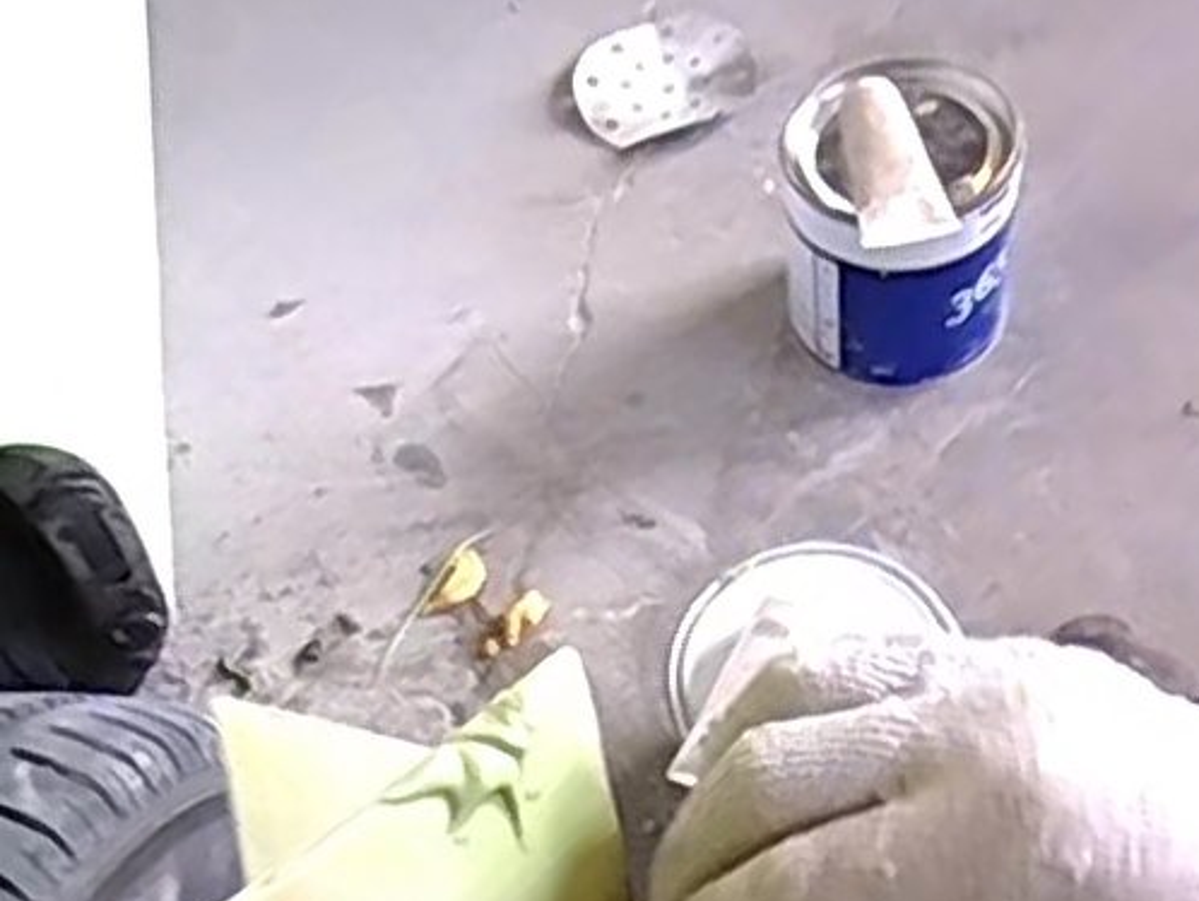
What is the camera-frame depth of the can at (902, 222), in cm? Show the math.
Edges: (900, 58), (900, 387)
Physical size across the view ≈ 21.0 cm
Apparent size = 387 − 58 = 329 px
Focal length ≈ 1560 px
Distance from the camera = focal length × physical size ÷ apparent size = 1560 × 21.0 ÷ 329 = 99.6 cm
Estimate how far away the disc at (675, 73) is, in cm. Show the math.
Edges: (572, 104), (747, 46)
Physical size across the view ≈ 14.3 cm
Apparent size = √((747 − 572)² + (104 − 46)²) = 184 px
Distance from the camera = focal length × physical size ÷ apparent size = 1560 × 14.3 ÷ 184 = 121.2 cm
